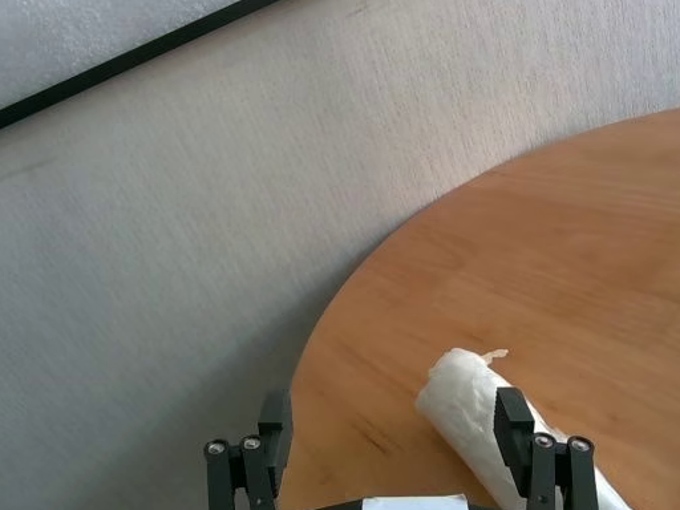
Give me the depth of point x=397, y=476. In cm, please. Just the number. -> 29.7
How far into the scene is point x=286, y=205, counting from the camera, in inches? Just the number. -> 20.1
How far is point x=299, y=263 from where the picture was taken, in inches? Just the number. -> 21.1
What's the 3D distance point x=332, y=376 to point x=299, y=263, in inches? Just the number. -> 6.7
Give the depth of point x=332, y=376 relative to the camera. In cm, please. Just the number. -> 39.1
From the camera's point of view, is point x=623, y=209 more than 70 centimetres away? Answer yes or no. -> no
